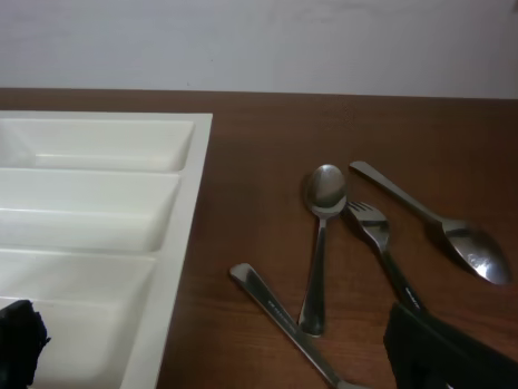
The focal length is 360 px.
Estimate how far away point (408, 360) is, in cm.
8.4
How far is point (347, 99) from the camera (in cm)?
59.3
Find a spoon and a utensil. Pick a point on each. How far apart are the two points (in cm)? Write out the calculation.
Spoon: at (465, 242), depth ≈ 32.3 cm
Utensil: at (244, 275), depth ≈ 31.5 cm
Gap in the image plane ≈ 20.2 cm
Depth gap = 32.3 − 31.5 = 0.8 cm
Distance = √(gap in the image plane² + depth gap²) = √(20.2² + 0.8²) = 20.2 cm
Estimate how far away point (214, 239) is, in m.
0.356
